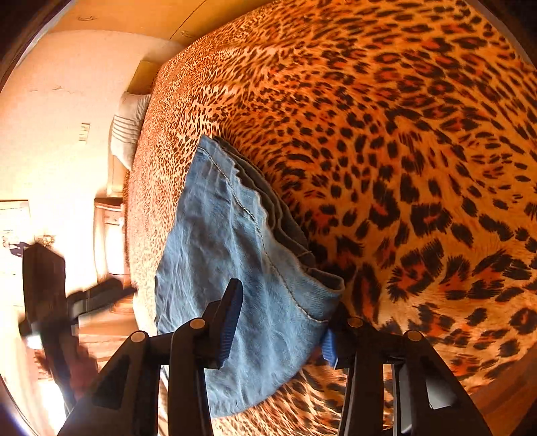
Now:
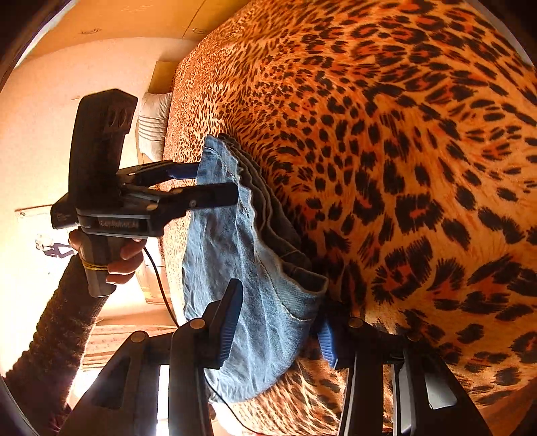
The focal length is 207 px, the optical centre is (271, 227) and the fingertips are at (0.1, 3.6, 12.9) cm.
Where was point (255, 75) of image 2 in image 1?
[261, 81]
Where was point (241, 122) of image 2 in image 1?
[240, 127]
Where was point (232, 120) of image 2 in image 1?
[229, 123]
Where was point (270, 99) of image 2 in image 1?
[279, 106]
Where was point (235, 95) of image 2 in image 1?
[233, 99]
